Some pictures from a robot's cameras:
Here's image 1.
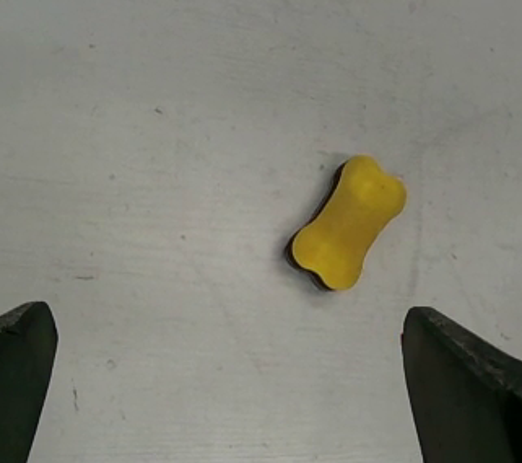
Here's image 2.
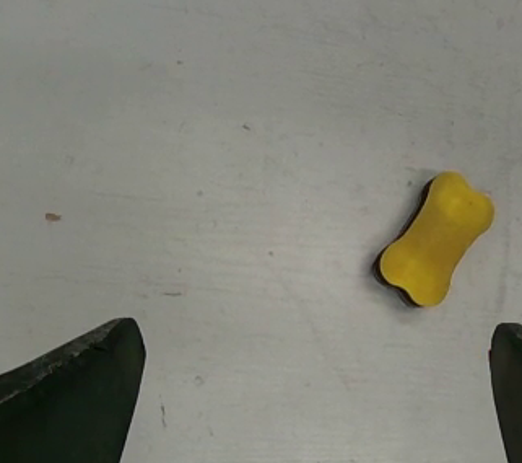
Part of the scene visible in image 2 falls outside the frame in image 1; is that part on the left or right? Left
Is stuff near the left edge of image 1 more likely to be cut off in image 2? No
